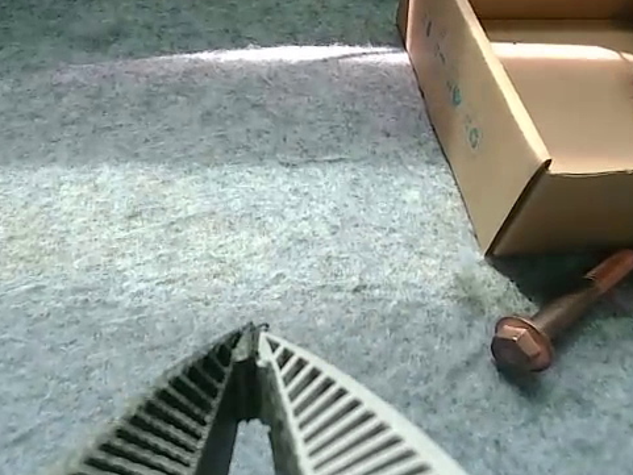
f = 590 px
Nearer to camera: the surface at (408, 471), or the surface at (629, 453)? surface at (408, 471)
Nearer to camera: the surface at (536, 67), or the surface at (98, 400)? surface at (98, 400)
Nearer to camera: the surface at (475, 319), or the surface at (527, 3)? surface at (475, 319)
